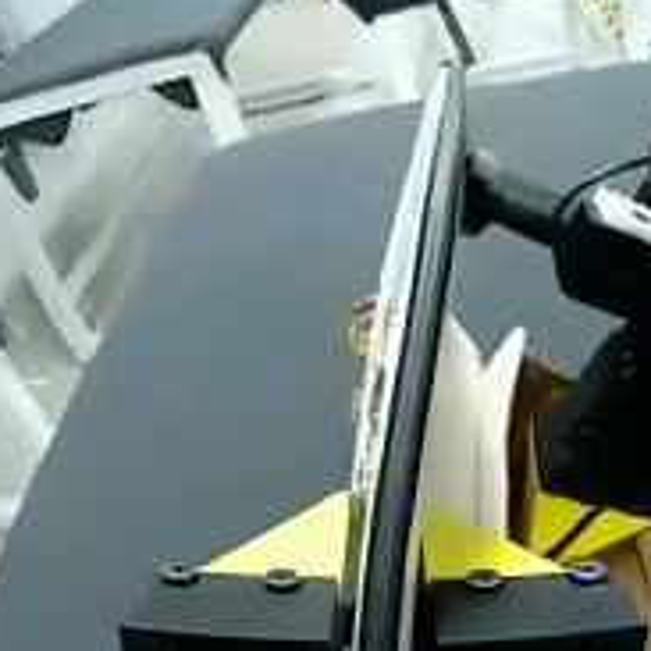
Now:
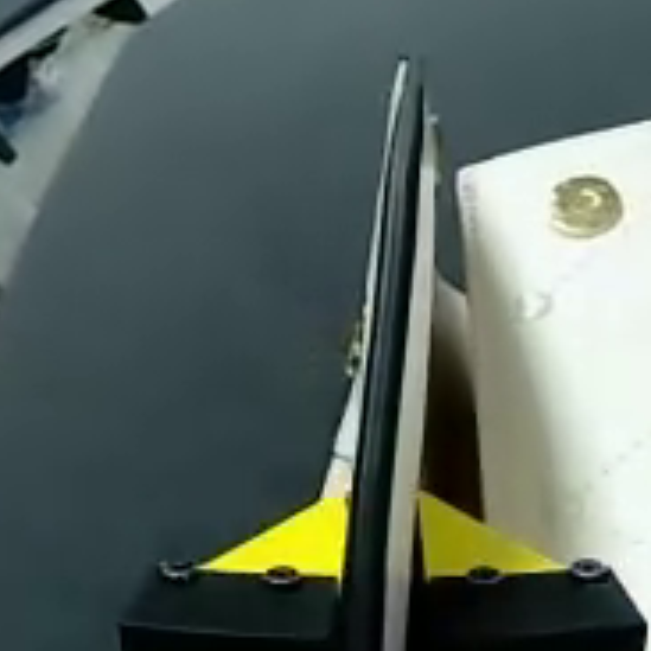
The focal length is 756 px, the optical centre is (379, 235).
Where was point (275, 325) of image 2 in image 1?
hidden
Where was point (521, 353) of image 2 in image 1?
hidden
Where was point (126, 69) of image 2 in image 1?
[203, 195]
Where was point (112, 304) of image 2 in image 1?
[192, 444]
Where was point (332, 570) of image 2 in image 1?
on the gripper
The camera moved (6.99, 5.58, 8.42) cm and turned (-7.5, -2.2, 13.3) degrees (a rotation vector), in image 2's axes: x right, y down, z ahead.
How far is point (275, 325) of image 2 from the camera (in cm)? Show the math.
Same point in image 1: hidden, so can't triangulate
Estimated depth ≈ 31.2 cm
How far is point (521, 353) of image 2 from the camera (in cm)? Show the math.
Same point in image 1: hidden, so can't triangulate
Estimated depth ≈ 15.5 cm
